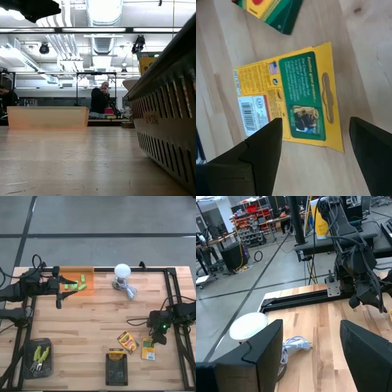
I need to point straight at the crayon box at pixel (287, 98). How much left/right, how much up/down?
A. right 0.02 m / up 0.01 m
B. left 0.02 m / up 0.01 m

B. left 0.02 m / up 0.01 m

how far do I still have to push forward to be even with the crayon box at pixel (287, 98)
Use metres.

0.04 m.

